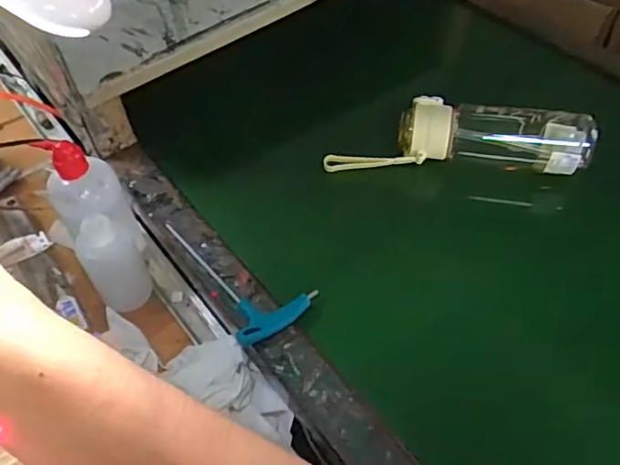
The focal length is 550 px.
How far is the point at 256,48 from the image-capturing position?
3.166 ft

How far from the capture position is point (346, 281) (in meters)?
0.82

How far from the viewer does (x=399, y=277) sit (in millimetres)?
758

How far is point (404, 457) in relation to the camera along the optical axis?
47.8 centimetres

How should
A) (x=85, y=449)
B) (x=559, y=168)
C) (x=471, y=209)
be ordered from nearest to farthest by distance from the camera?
(x=85, y=449)
(x=559, y=168)
(x=471, y=209)

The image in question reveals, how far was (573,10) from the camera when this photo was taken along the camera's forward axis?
159.4cm

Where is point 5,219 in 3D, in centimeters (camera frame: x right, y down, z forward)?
(-38.8, -1.7, 70.2)

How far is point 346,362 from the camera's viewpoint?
30.16 inches

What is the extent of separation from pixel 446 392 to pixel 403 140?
303 mm

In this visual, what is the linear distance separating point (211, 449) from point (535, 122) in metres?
0.62

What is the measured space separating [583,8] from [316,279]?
129.5 centimetres

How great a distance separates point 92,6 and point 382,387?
631 millimetres

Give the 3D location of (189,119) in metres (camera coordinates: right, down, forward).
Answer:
(-0.214, -0.199, 0.976)

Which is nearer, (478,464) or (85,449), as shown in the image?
(85,449)

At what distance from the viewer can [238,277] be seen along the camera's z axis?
600mm

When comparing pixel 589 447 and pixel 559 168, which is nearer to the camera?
pixel 589 447

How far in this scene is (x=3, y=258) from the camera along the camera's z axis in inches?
21.65

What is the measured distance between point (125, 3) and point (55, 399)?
545mm

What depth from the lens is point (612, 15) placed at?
154.7cm

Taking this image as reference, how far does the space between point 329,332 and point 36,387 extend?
2.083 ft

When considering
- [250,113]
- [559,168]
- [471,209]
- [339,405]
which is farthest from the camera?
[250,113]

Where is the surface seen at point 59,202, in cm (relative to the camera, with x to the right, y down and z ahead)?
(-26.7, -3.2, 59.0)

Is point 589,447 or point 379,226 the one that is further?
point 379,226
